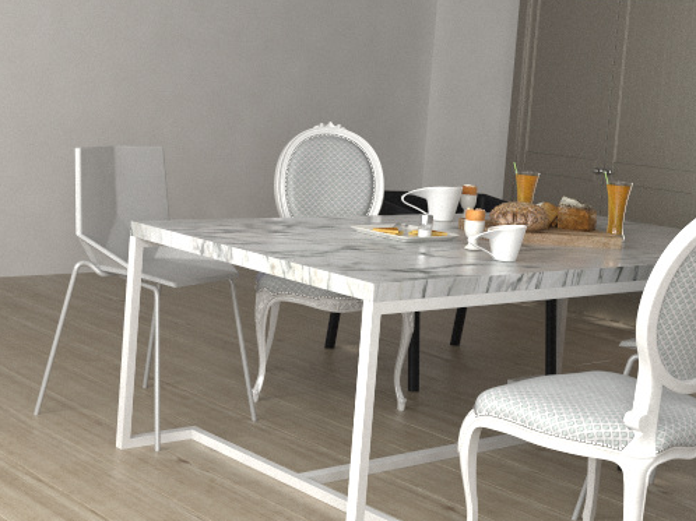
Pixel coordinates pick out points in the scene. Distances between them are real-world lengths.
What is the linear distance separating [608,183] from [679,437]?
1.18 m

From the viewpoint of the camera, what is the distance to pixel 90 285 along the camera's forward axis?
5.31m

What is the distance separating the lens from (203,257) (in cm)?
353

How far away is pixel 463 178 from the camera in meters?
6.84

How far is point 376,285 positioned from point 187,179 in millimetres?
3581

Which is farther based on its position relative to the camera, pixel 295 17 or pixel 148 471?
pixel 295 17

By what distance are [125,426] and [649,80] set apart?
3.14 m

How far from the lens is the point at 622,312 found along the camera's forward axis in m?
5.56

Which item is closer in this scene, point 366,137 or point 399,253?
point 399,253

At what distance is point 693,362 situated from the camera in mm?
2461

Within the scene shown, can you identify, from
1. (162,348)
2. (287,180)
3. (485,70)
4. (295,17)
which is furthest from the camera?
(485,70)

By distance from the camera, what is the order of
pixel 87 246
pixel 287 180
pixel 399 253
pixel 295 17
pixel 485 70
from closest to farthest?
pixel 399 253, pixel 87 246, pixel 287 180, pixel 295 17, pixel 485 70

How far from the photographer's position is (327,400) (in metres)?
3.83

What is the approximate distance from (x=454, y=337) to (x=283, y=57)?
6.79ft

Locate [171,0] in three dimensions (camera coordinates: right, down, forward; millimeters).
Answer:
(-823, -1215, 5685)

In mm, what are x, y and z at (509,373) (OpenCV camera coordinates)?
(551, 385, 4414)

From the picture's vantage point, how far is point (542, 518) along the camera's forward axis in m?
2.98

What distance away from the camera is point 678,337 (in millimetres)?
2399

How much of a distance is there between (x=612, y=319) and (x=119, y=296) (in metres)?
2.15

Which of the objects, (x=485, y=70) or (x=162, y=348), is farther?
(x=485, y=70)

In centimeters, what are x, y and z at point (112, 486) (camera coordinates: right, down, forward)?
(-54, 52, 288)

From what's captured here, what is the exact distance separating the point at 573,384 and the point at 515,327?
2633mm

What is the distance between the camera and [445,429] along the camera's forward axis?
3639 millimetres
